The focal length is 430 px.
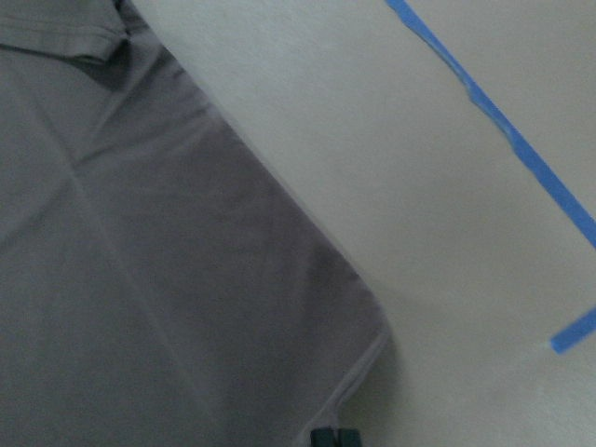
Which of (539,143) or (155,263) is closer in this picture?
(539,143)

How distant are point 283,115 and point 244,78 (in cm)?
3.8

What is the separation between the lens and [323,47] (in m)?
0.29

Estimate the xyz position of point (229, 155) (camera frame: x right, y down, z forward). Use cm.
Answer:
(-4.7, -4.5, 28.8)

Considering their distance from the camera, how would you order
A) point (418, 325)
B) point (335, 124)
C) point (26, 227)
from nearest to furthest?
point (418, 325), point (335, 124), point (26, 227)

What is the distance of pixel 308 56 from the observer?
287 millimetres

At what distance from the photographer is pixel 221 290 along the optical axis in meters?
0.28

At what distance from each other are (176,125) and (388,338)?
19.8cm

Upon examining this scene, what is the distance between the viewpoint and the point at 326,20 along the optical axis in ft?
0.94

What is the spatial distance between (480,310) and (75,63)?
1.052ft

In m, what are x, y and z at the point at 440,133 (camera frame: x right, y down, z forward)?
(0.088, -0.055, 0.269)

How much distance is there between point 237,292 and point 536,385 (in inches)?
7.28

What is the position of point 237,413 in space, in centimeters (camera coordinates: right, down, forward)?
(-3.8, 11.8, 26.6)

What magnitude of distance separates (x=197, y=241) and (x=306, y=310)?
8.4 centimetres

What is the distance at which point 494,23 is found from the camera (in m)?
0.27

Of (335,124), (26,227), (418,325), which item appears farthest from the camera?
(26,227)

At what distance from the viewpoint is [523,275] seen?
0.832 feet

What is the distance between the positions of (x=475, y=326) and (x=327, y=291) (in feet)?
0.29

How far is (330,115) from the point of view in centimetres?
28.1

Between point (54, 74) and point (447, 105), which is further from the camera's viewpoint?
point (54, 74)

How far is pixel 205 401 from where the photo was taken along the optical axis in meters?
0.27

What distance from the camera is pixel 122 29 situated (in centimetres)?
30.6
